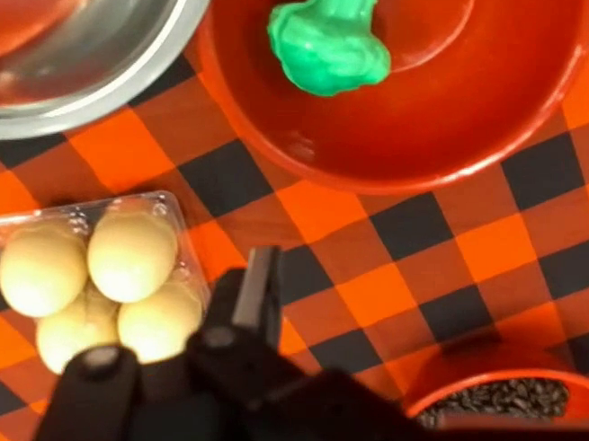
<question>Does the point at (x=542, y=330) lie farther from the camera than the red bowl at (x=469, y=88)?</question>
<answer>yes</answer>
<question>Estimate the real-world distance between the red bowl at (x=469, y=88) and the point at (x=220, y=352). (in cm) Round it.</question>
<answer>24</answer>
<question>The point at (x=234, y=321) and the point at (x=10, y=318): which of them is farther from the lens?</question>
<answer>point at (x=10, y=318)</answer>
<question>What distance separates the point at (x=245, y=285) from the camera? (in cm) Round it.</question>
<answer>14</answer>
<question>Would the point at (x=331, y=50) be more than 40 cm from the camera in this shot?</question>
<answer>no</answer>
<question>How far from the point at (x=207, y=113) is the point at (x=245, y=285)? (in cm) Round it.</question>
<answer>22</answer>
<question>Measured from the camera, is the point at (x=220, y=352) farther than the point at (x=207, y=113)?</question>
<answer>no</answer>
<question>The point at (x=234, y=321) from the point at (x=10, y=318), distance? (in cm) Round it.</question>
<answer>36</answer>
